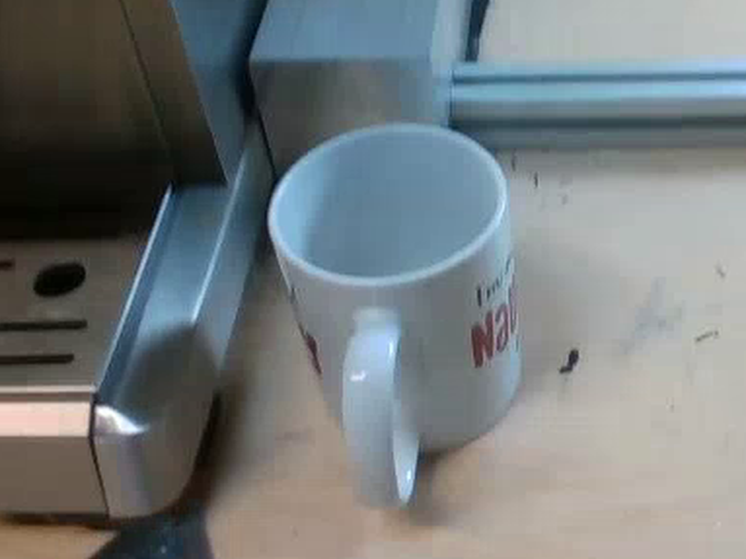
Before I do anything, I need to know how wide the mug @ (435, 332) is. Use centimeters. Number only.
7.7

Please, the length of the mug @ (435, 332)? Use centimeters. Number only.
11.9

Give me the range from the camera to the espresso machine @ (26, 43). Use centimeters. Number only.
43.7

